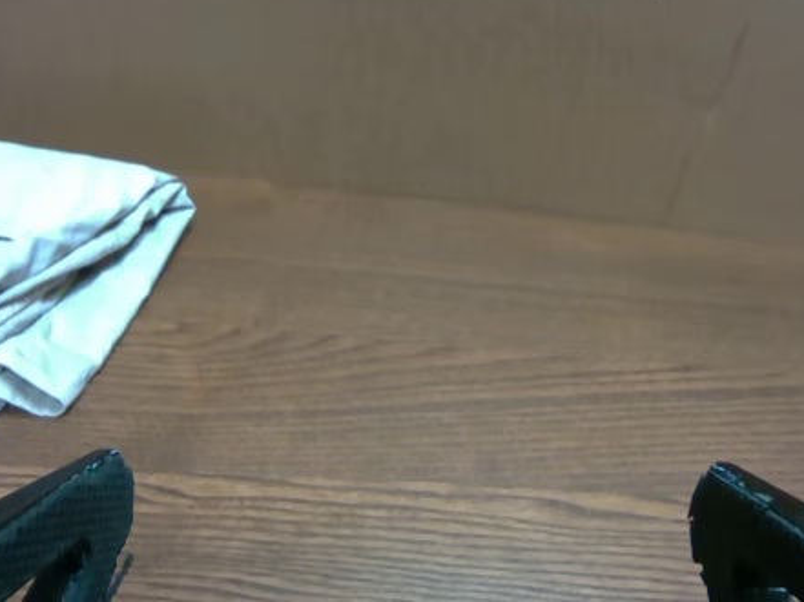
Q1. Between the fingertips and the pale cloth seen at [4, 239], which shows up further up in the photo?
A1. In the photo, the pale cloth seen at [4, 239] appears further up.

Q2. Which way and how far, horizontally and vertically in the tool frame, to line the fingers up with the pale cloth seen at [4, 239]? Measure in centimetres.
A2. The gripper should go 24.9cm to the left and 6.3cm down.

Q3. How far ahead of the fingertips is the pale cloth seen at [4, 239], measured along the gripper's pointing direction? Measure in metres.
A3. The pale cloth seen at [4, 239] is 0.254m ahead.

